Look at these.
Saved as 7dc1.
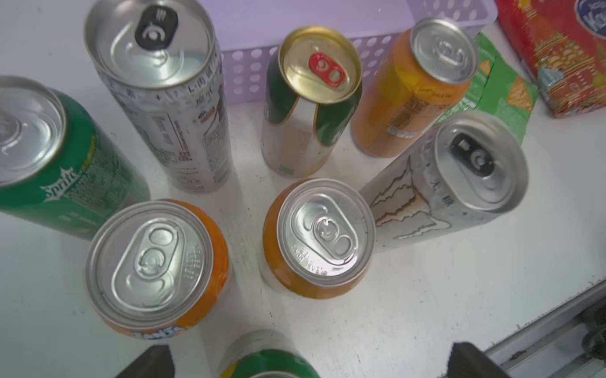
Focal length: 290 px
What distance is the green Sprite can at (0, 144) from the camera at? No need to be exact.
about 0.13 m
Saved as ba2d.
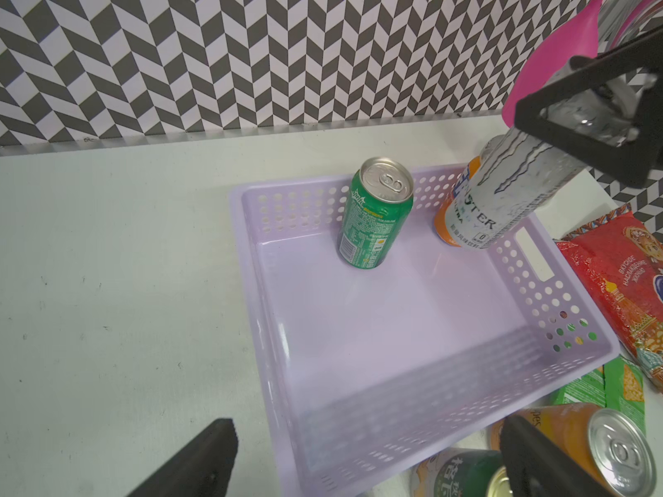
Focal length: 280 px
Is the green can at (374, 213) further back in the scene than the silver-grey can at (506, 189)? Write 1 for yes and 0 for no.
1
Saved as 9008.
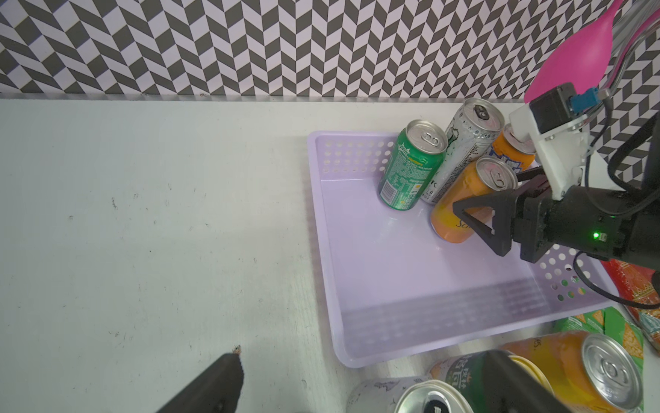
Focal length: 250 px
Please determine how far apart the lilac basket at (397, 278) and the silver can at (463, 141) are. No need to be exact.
about 0.18 m
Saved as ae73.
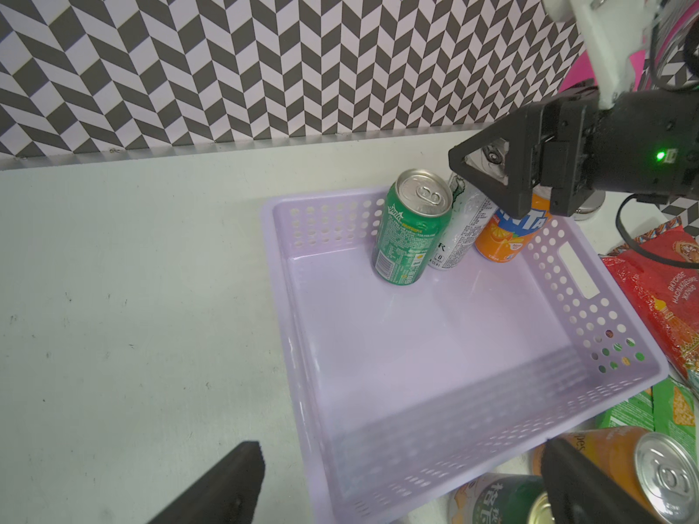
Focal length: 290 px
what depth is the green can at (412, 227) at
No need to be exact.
about 0.26 m
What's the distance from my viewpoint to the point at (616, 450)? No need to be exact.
about 0.18 m
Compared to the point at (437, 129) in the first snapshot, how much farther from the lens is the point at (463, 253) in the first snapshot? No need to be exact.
about 0.15 m
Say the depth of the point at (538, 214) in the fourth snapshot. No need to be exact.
about 0.30 m
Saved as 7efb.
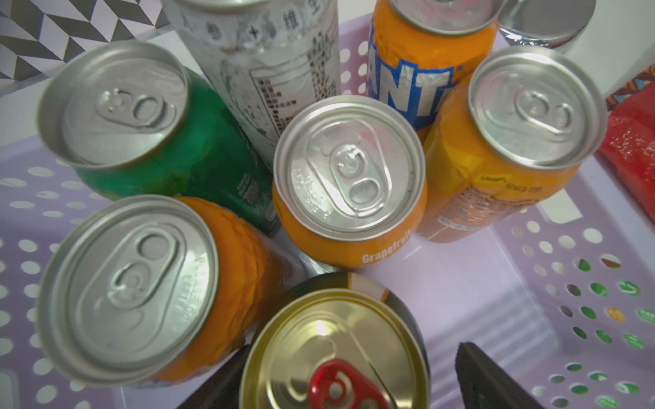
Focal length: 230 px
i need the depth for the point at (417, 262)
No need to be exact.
about 0.19 m
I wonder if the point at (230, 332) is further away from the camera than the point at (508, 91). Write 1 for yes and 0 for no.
0
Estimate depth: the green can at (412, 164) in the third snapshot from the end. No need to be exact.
about 0.30 m
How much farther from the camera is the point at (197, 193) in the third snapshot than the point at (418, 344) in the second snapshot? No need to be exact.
0.05 m
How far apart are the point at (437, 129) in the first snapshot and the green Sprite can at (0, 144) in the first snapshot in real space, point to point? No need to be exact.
about 0.21 m
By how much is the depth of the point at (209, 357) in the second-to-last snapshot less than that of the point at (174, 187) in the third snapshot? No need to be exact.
0.07 m
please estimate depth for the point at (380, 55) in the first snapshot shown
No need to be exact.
about 0.28 m
